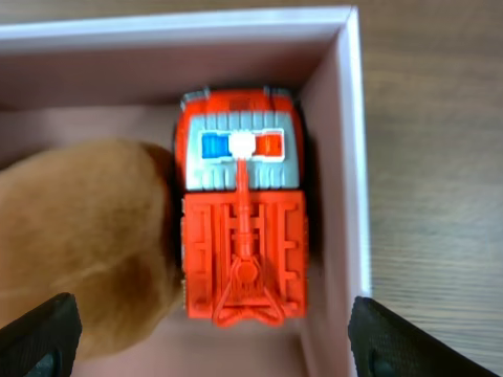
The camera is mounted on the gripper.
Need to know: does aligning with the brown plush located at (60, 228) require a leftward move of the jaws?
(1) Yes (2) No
1
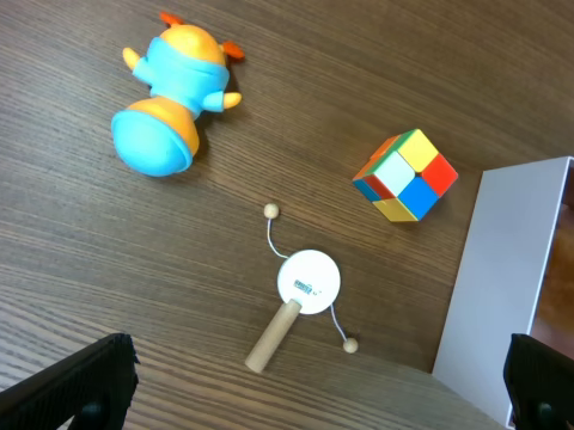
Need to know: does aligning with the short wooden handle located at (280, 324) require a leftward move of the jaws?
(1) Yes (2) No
1
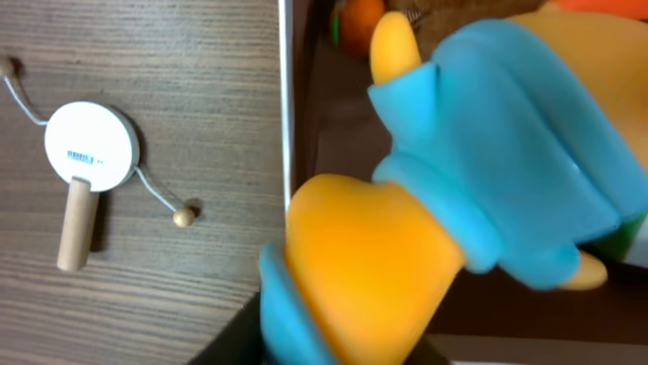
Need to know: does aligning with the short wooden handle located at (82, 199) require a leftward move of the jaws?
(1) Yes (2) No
1
